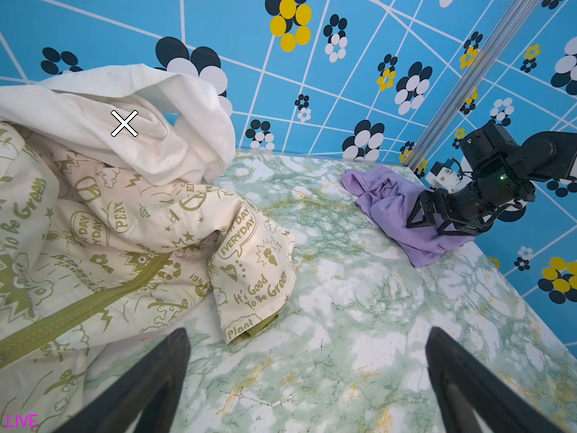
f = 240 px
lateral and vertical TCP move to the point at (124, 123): 19.3 cm to the left, then 4.3 cm up.
